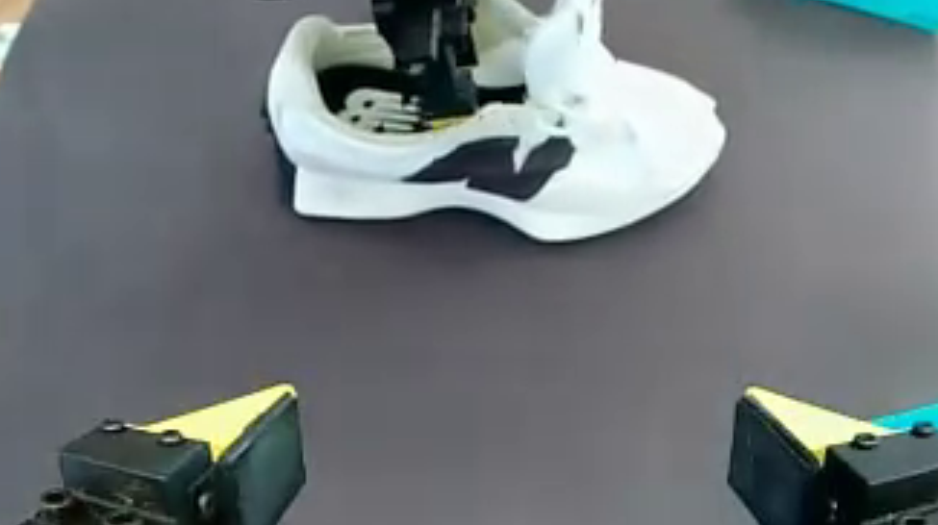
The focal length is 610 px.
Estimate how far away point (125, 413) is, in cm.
29.4
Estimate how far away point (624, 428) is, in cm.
34.5
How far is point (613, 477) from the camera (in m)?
0.330
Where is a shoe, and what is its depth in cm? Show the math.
Location: (572, 154)
Edge pixels: (294, 175), (645, 68)
Apparent size = √((645 - 294)² + (175 - 68)²) = 367 px
True size ≈ 22.9 cm
Distance from the camera = focal length · true size / apparent size = 610 · 22.9 / 367 = 38.1 cm
